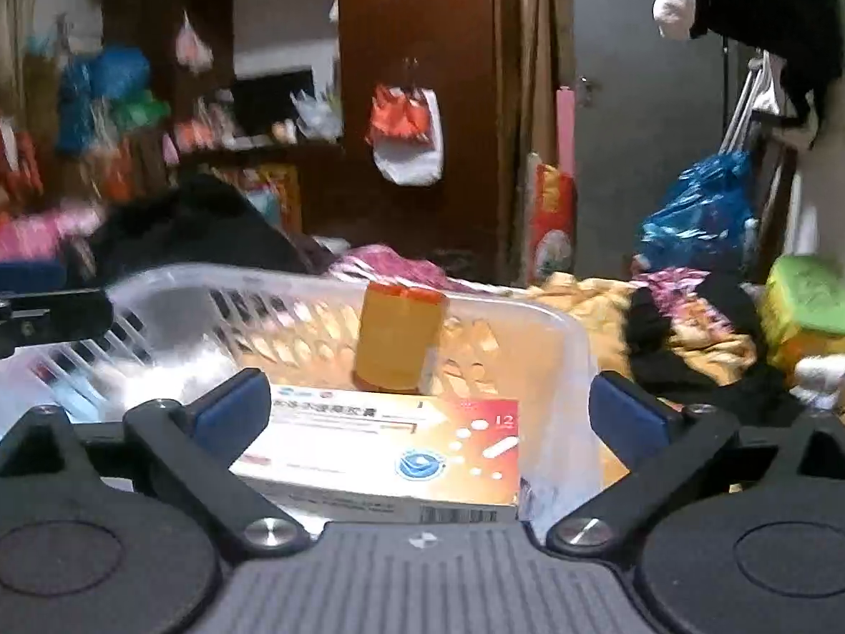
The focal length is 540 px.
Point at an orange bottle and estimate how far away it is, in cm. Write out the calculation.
Pixel: (398, 335)
Opposite edges: (358, 334), (439, 344)
Size in the image = √((439 − 358)² + (344 − 334)²) = 82 px
Actual size ≈ 4.2 cm
Distance from the camera = focal length × actual size ÷ size in the image = 540 × 4.2 ÷ 82 = 27.7 cm
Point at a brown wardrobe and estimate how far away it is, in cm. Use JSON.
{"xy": [424, 20], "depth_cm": 229.7}
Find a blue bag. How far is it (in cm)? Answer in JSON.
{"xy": [698, 207], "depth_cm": 137.5}
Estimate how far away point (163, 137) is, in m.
2.864
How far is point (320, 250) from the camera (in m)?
1.629
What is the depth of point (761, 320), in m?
0.986
